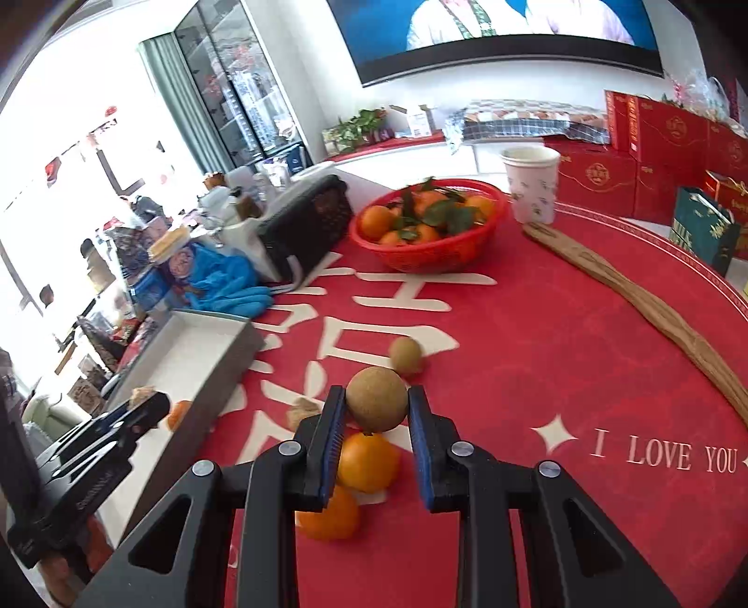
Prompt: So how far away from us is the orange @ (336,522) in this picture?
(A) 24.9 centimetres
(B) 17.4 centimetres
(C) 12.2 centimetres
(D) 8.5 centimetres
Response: (C)

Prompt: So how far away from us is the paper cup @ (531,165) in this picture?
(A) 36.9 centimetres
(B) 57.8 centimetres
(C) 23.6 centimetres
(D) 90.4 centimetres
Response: (C)

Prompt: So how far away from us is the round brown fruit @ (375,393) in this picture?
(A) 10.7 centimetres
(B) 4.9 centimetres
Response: (A)

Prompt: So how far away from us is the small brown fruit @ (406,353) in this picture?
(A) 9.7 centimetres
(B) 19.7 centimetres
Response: (B)

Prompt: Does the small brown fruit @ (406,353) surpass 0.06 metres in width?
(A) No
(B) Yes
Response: (A)

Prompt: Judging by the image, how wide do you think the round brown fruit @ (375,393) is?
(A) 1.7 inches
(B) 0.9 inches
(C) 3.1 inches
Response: (B)

